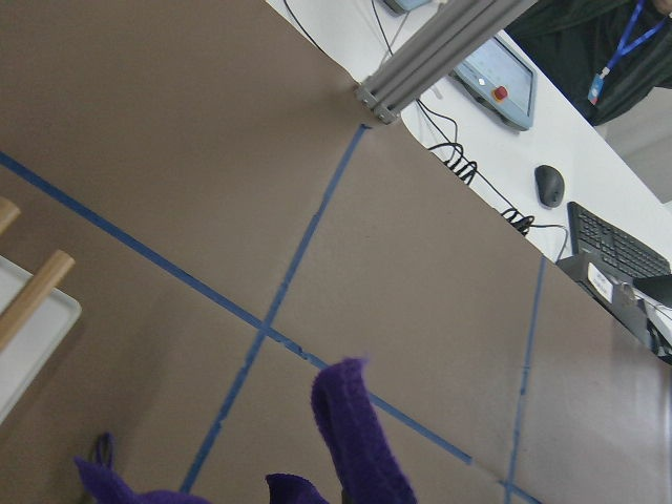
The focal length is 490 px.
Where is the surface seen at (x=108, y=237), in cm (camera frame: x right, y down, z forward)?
(-21.4, -1.6, 45.9)

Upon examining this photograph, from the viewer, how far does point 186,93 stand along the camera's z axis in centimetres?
55.8

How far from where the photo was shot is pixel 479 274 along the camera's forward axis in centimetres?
66.0

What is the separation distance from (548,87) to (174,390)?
3.472ft

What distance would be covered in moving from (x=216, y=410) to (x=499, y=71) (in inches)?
35.71

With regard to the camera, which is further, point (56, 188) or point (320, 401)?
point (56, 188)

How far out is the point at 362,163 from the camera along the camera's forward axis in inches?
25.21

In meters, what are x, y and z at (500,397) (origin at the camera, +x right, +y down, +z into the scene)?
(0.201, 0.175, 0.599)

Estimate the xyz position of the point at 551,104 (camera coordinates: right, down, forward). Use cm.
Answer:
(48.5, -33.9, 110.0)

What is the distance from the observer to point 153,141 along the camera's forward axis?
0.518 metres

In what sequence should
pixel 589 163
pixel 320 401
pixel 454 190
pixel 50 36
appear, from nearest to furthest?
pixel 320 401, pixel 50 36, pixel 454 190, pixel 589 163

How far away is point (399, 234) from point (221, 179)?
0.232 metres

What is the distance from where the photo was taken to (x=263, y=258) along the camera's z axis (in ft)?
1.720

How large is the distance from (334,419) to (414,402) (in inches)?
16.38

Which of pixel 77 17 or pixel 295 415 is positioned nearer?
pixel 295 415

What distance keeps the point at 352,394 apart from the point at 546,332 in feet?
1.974

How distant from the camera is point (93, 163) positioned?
0.480 m

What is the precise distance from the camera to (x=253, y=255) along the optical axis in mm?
521

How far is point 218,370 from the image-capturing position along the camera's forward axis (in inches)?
18.12

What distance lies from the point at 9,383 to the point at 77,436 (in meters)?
0.066

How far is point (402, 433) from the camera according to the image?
521 millimetres

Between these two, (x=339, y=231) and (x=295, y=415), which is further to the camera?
(x=339, y=231)

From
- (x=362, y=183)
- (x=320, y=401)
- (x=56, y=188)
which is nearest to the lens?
(x=320, y=401)
